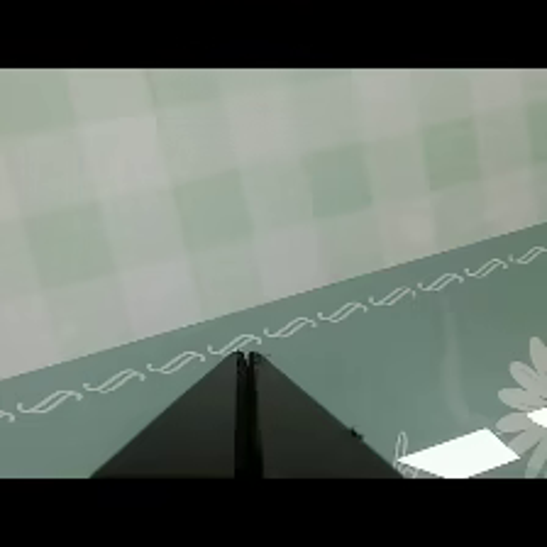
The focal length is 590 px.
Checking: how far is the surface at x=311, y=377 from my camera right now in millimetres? 354 mm
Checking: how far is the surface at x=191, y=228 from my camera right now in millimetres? 322 mm
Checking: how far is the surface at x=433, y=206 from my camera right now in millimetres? 366 mm
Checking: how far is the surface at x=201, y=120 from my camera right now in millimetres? 318 mm
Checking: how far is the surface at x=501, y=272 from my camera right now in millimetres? 387 mm
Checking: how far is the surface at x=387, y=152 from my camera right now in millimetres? 352 mm
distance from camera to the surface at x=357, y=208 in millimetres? 351 mm
